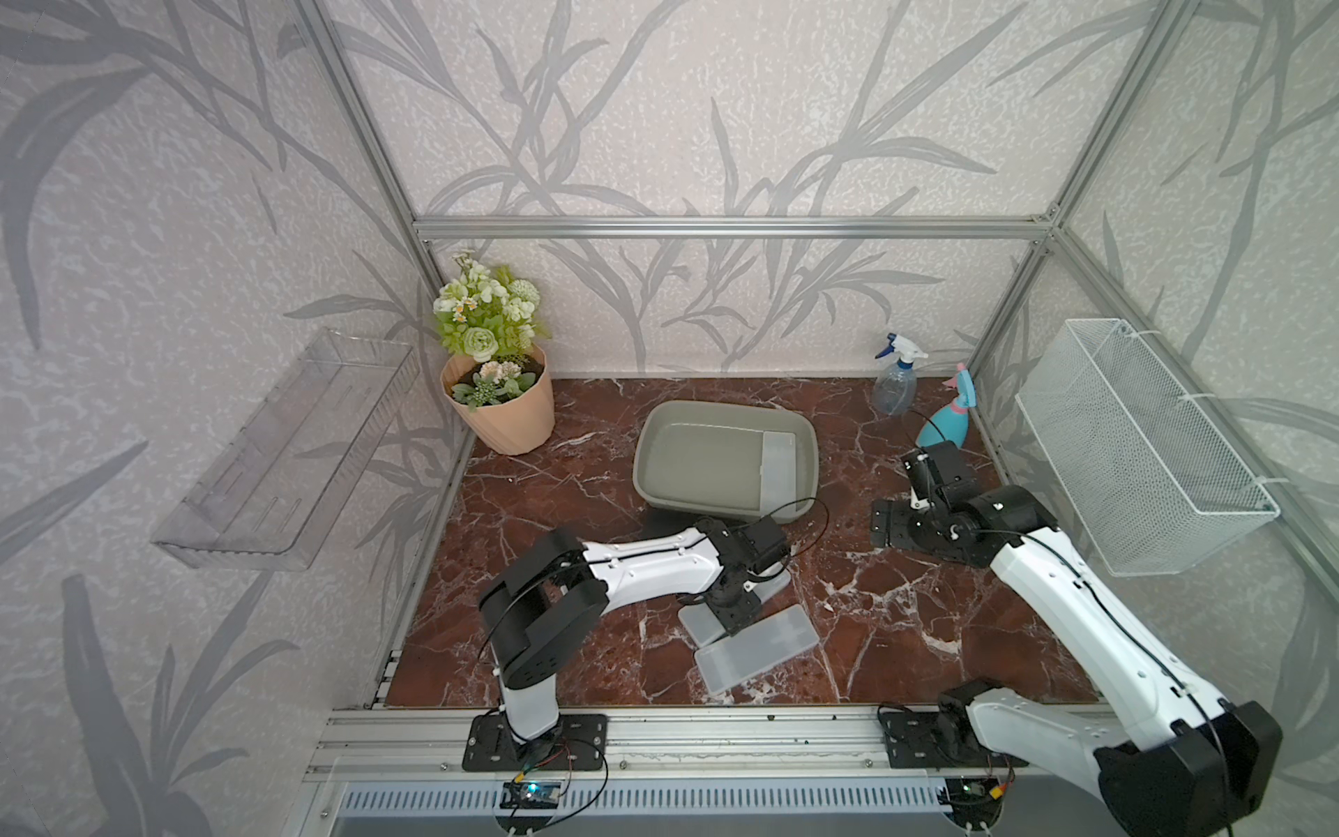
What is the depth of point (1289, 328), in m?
0.599
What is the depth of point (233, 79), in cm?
62.3
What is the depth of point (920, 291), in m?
1.110
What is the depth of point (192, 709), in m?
0.573
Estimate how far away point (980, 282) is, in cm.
108.5
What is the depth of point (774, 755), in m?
0.745
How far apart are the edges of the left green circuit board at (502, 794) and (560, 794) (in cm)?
7.9
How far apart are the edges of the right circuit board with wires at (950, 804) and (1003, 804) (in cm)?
6.8
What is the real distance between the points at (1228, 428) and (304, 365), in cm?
122.9
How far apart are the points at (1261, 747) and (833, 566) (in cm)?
58.3
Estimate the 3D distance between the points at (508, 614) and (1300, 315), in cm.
92.3
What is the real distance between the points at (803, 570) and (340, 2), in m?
1.118
